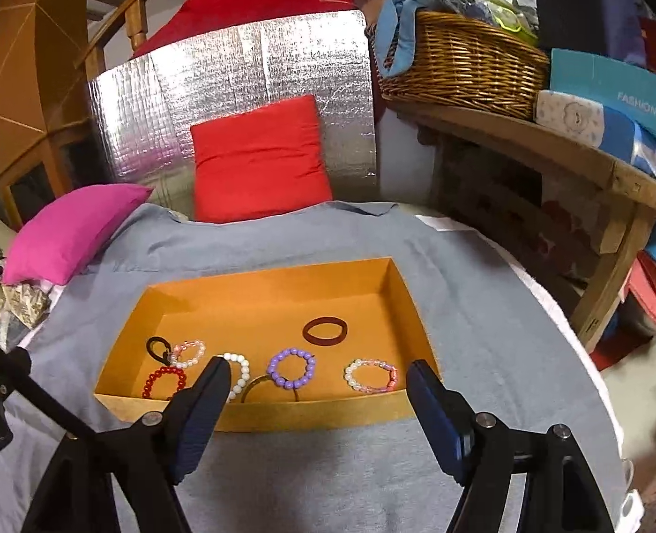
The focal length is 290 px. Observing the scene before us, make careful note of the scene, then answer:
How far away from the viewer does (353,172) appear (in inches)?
38.75

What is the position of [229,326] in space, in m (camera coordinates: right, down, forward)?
(-0.138, 0.083, 0.380)

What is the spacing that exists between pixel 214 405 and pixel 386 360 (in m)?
0.259

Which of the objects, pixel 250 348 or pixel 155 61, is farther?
pixel 155 61

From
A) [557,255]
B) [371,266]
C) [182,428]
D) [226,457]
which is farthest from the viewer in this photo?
[557,255]

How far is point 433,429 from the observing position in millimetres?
78

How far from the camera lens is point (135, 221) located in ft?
1.950

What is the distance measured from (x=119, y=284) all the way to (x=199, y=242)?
208mm

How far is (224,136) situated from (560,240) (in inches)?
39.21

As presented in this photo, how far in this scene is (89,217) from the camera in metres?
0.485

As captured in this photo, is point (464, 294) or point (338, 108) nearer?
point (464, 294)

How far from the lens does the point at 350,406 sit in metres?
0.227

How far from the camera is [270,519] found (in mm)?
175

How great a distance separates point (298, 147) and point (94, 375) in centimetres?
75.3

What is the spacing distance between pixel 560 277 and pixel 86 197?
47.56 inches

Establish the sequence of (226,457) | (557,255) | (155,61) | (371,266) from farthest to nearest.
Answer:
(155,61) > (557,255) > (371,266) > (226,457)

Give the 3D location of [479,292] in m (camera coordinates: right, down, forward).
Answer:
(0.233, 0.036, 0.398)

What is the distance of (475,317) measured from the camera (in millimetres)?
356

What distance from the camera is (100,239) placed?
1.626 ft

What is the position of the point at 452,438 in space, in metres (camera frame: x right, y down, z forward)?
(0.036, 0.048, 0.065)

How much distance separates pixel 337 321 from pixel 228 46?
89.6 centimetres

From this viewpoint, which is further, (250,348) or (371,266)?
(371,266)

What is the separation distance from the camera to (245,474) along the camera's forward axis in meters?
0.213
